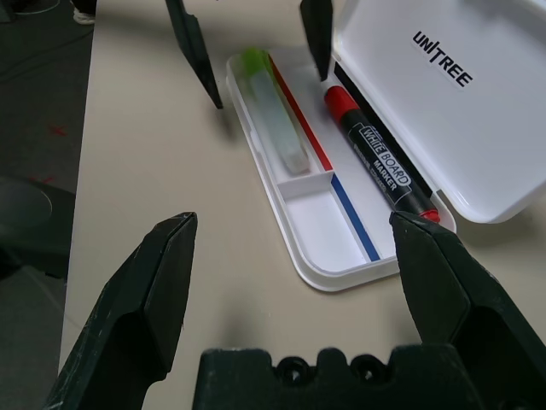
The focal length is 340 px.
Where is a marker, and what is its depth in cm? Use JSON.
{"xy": [404, 196], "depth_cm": 18.2}
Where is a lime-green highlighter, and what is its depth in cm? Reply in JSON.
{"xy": [277, 121], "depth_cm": 22.2}
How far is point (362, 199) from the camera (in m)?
0.194
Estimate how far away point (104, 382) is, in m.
0.067
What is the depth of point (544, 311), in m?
0.162
